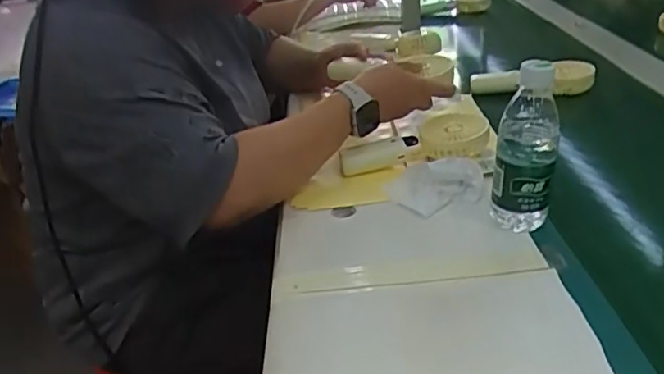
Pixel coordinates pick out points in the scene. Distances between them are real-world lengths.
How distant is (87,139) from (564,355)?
21.41 inches

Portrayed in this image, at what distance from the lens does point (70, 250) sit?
79.0cm

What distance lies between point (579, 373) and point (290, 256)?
0.313 metres

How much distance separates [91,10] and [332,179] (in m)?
0.372

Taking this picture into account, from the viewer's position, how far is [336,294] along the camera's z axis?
1.896 feet

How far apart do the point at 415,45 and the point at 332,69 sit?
15.48 inches

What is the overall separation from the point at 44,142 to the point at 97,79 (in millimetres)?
99

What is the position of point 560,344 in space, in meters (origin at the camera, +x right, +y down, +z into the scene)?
(0.185, 0.127, 0.486)

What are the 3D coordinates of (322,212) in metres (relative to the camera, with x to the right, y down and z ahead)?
(-0.011, 0.030, 0.702)

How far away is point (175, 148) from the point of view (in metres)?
0.647

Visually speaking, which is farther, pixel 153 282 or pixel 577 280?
pixel 153 282

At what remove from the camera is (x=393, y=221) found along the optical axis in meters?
0.677

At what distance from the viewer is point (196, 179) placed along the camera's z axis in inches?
25.35

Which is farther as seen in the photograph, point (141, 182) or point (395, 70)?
point (395, 70)

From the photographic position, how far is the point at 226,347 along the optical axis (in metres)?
0.778

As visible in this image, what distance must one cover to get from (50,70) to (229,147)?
0.233 metres

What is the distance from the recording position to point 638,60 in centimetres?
126.3

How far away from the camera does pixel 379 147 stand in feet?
2.484

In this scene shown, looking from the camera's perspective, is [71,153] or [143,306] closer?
[71,153]

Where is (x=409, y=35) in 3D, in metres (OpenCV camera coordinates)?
(0.159, -0.310, 1.229)

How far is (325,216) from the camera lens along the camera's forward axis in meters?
0.697

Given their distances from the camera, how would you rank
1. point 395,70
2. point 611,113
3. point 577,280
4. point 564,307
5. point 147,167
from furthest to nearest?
point 611,113 → point 395,70 → point 147,167 → point 577,280 → point 564,307

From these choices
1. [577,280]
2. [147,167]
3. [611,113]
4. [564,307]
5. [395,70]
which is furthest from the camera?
[611,113]
